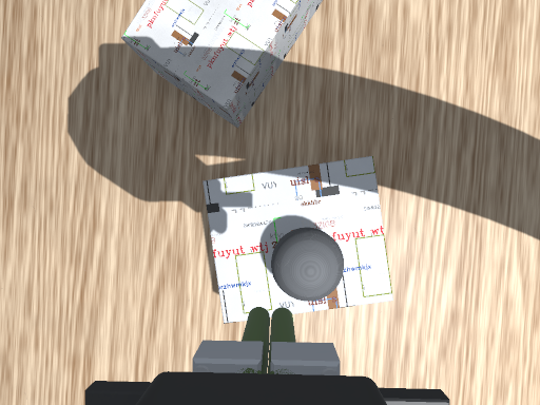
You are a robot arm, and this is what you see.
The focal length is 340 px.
For the TCP to aim directly at the surface at (311,73), the required in-plane correction is 3.7 cm to the right and 18.9 cm up.
Taken left-right from the claw, the box at pixel (287,207) is located 1.1 cm to the right.
In the gripper's forward direction, the gap from the tips to the box at pixel (218,46) measures 12.2 cm.
Aligning the fingers with the box at pixel (287,207), as seen in the wrist camera, takes a vertical move of 5.2 cm up.
